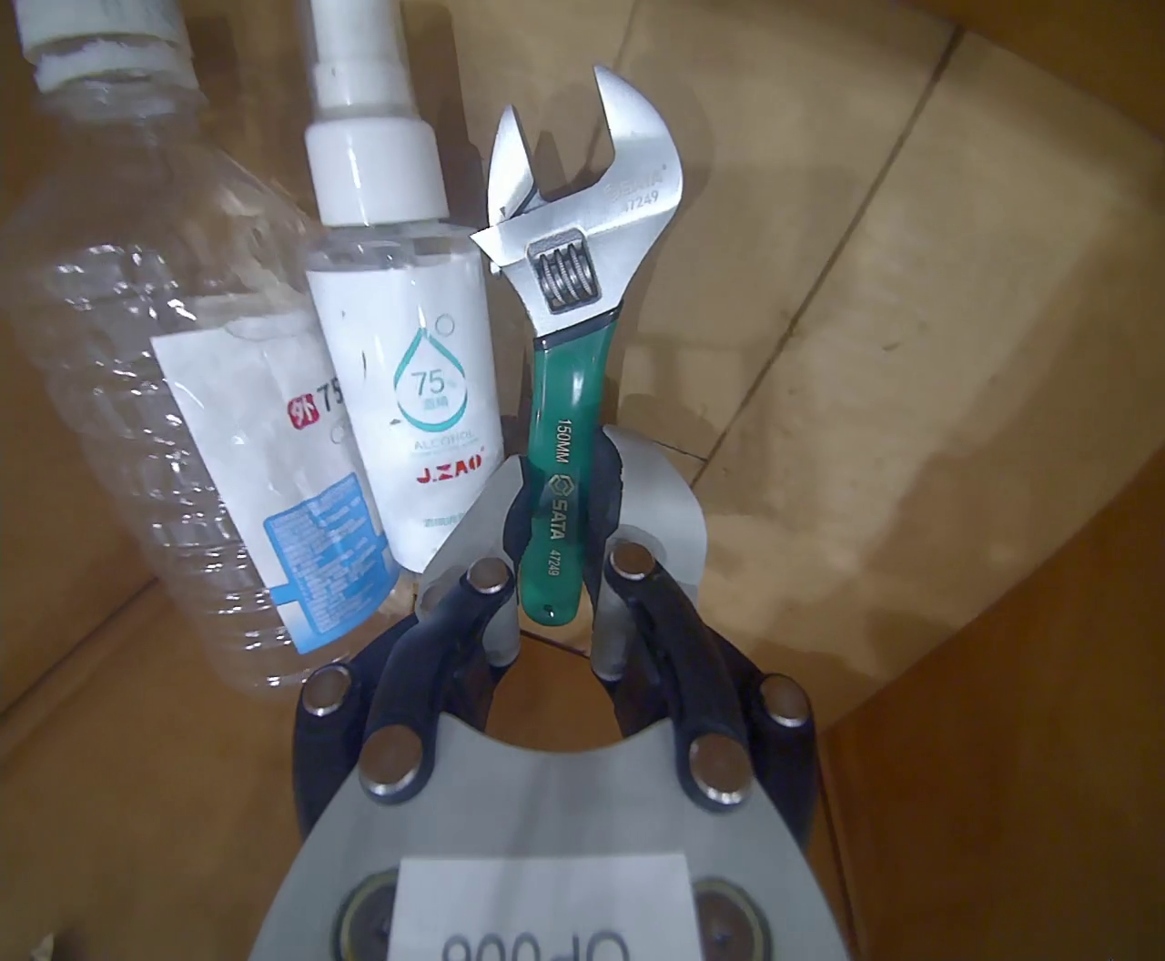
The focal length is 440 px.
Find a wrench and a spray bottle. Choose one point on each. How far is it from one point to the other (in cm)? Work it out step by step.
Wrench: at (583, 262), depth ≈ 9.6 cm
Spray bottle: at (403, 363), depth ≈ 9.8 cm
Gap across the image ≈ 4.6 cm
Depth gap = 9.8 - 9.6 = 0.2 cm
Total distance = sqrt(gap across the image^2 + depth gap^2) = sqrt(4.6^2 + 0.2^2) = 4.6 cm
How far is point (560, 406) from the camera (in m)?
0.11
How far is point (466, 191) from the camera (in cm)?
11.1
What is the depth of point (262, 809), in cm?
12.1
